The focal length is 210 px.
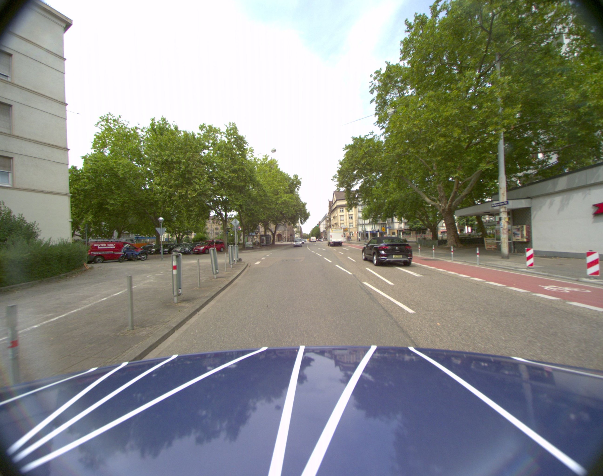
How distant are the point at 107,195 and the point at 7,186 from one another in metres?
22.2

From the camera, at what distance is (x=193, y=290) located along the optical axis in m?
6.85

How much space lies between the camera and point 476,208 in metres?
15.1

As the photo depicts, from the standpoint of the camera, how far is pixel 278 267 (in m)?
12.3

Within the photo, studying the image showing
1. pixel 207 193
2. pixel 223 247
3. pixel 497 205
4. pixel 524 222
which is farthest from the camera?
pixel 223 247

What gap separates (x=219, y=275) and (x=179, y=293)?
4.71 meters

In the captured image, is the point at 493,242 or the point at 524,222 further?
the point at 493,242

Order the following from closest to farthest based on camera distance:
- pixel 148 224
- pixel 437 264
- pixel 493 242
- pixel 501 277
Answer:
pixel 501 277 < pixel 437 264 < pixel 493 242 < pixel 148 224

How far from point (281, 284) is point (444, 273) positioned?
659 centimetres

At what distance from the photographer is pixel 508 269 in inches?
364

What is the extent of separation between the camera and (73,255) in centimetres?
975

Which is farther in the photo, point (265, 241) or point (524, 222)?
point (265, 241)

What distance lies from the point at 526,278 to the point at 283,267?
10.1 metres

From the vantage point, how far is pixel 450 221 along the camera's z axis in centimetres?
1956

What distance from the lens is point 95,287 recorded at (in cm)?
756

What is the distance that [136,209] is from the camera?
38.1 metres

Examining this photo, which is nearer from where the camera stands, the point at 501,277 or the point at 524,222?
the point at 501,277

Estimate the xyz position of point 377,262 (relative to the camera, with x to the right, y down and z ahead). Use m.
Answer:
(4.21, 1.27, 11.96)

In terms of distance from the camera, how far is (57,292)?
265 inches

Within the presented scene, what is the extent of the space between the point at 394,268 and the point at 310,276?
4.03 m

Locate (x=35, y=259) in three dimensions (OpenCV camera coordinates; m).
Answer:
(-9.28, 0.68, 7.36)

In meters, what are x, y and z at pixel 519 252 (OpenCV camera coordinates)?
(14.07, 0.82, 13.77)

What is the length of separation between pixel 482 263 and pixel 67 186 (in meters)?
25.4
